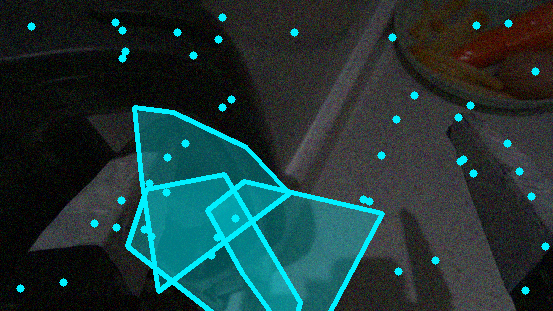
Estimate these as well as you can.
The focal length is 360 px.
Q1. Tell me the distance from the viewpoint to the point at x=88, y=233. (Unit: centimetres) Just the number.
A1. 7.8

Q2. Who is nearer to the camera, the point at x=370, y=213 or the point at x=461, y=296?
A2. point at x=461, y=296

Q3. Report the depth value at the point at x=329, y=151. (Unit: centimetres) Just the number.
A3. 30.9

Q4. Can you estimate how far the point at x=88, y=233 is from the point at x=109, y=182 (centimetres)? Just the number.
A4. 1.6

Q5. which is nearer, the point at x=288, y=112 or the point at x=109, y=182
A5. point at x=109, y=182

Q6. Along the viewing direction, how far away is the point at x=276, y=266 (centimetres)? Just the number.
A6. 26.5

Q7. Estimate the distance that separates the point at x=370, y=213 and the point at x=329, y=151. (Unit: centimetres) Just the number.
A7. 6.3

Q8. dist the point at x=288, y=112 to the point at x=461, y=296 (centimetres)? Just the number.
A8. 17.3

